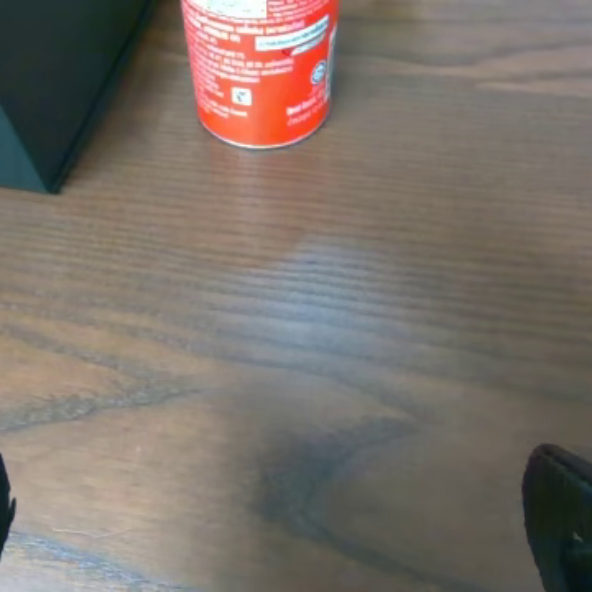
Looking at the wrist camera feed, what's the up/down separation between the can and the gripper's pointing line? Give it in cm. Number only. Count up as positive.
7.4
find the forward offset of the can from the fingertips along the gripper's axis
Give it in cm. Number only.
15.3
